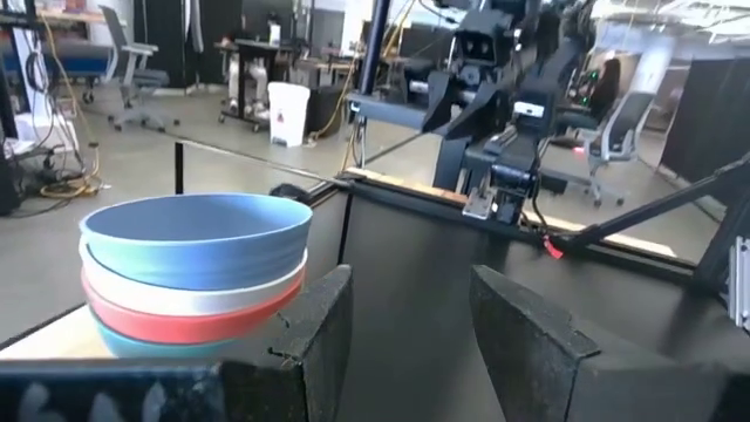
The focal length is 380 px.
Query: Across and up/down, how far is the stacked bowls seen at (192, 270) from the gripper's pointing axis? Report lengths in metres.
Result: It's 0.116 m to the left and 0.047 m down in the gripper's frame.
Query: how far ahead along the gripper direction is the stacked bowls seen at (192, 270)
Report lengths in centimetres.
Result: Still 9.4 cm.
